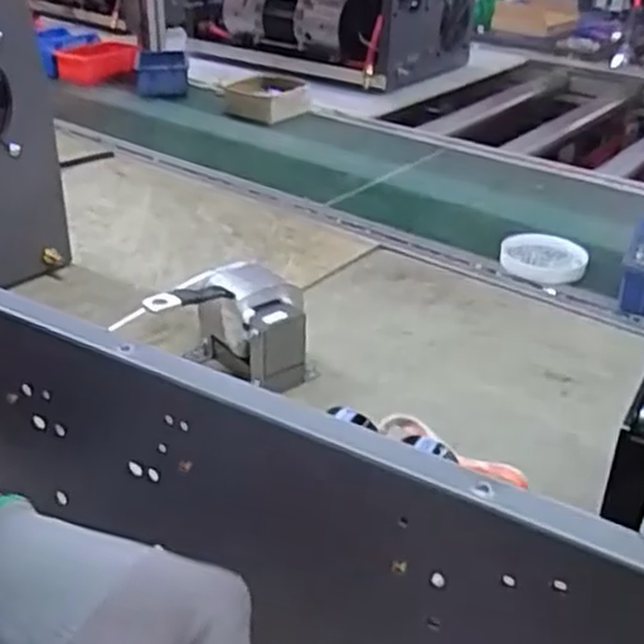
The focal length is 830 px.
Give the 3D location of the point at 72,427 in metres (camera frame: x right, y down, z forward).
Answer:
(-0.122, 0.051, 0.402)

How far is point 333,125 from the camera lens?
4.303 ft

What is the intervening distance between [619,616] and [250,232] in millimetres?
721

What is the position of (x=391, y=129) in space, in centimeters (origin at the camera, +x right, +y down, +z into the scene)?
(11.1, -31.1, 132.0)

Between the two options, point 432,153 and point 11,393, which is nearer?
point 11,393

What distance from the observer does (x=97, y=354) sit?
1.192ft

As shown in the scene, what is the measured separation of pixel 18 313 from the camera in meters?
0.390

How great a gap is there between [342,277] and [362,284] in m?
0.025

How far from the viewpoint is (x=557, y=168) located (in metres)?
1.179

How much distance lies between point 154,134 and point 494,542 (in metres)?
1.107

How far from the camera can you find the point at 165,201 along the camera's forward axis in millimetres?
1033

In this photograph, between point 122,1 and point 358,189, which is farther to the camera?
point 122,1

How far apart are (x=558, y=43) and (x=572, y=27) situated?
3.68 inches

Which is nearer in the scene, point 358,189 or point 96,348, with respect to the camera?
point 96,348

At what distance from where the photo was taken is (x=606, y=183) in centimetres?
112.1

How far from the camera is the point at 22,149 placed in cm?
77.8

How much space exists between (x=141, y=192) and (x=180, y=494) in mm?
744

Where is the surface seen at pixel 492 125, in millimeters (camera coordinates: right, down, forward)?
(303, -351, 1467)

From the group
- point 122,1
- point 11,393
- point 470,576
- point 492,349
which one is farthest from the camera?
point 122,1

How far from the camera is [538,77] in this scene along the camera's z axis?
174.5cm

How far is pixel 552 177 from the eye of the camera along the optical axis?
1.159 metres

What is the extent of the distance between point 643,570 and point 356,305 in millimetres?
570

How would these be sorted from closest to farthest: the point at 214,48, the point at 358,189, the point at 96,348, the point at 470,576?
the point at 470,576 → the point at 96,348 → the point at 358,189 → the point at 214,48
